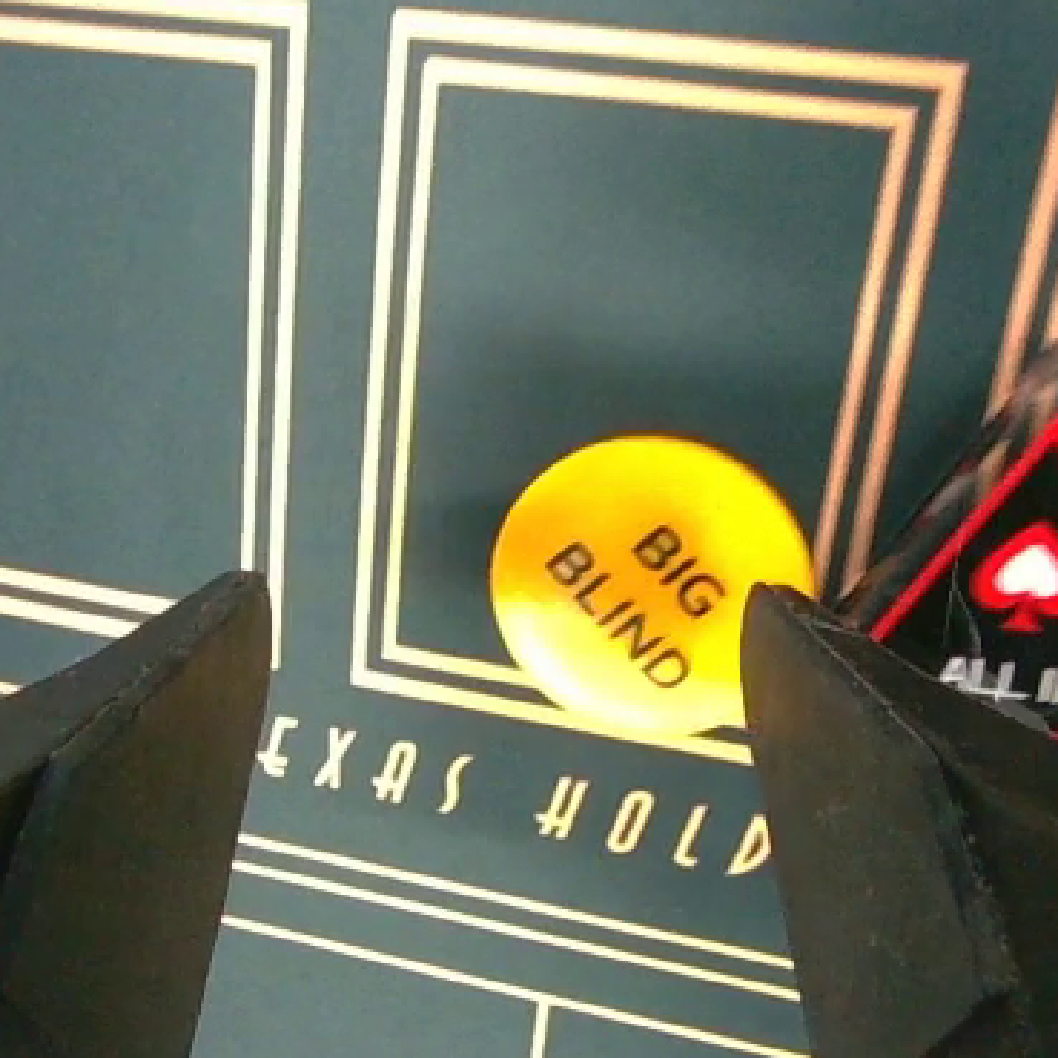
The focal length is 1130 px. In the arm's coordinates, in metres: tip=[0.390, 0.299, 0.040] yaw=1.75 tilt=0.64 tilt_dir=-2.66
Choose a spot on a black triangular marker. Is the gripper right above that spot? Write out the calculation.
Black triangular marker: pixel (1050, 594)
Spot straight below the gripper: (544, 540)
Offset right in the image ≈ 0.073 m
Offset up in the image ≈ -0.002 m
Image right, in the arm's axes = (cos(yaw), sin(yaw)) = (cos(1.75), sin(1.75)) = (-0.178, 0.984)
Image up, in the arm's axes = (-sin(yaw), cos(yaw)) = (-0.984, -0.178)
Move = offset right * image right + offset up * image up = 0.073 * (-0.178, 0.984) + (-0.002) * (-0.984, -0.178) = (-0.011, 0.072) m
Target = tip + move = (0.390, 0.299) + (-0.011, 0.072) = (0.379, 0.371) m
Distance to move = sqrt((-0.011)^2 + 0.072^2) = 0.073 m
Lined up (within 0.02 m)? 0.073 >= 0.02, so no
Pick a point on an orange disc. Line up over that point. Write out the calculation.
Orange disc: pixel (649, 583)
Spot straight below the gripper: (544, 540)
Offset right in the image ≈ 0.016 m
Offset up in the image ≈ -0.006 m
Image right, in the arm's axes = (cos(yaw), sin(yaw)) = (cos(1.75), sin(1.75)) = (-0.178, 0.984)
Image up, in the arm's axes = (-sin(yaw), cos(yaw)) = (-0.984, -0.178)
Move = offset right * image right + offset up * image up = 0.016 * (-0.178, 0.984) + (-0.006) * (-0.984, -0.178) = (0.003, 0.017) m
Target = tip + move = (0.390, 0.299) + (0.003, 0.017) = (0.393, 0.316) m
Distance to move = sqrt(0.003^2 + 0.017^2) = 0.017 m
Lined up to begin with (within 0.02 m)? 0.017 < 0.02, so yes
